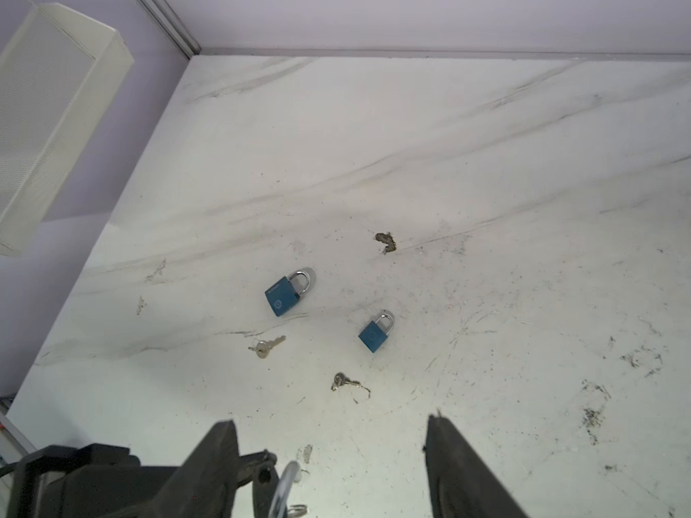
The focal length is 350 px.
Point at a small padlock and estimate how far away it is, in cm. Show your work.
Position in the image: (375, 333)
Edges: (365, 345), (392, 314)
Span in the image = √((392 - 365)² + (345 - 314)²) = 41 px
Real span ≈ 4.6 cm
Distance = focal length × real span / span in the image = 350 × 4.6 / 41 = 39.3 cm
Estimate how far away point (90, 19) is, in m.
0.481
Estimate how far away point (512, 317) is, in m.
0.358
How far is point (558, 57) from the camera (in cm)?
43.9
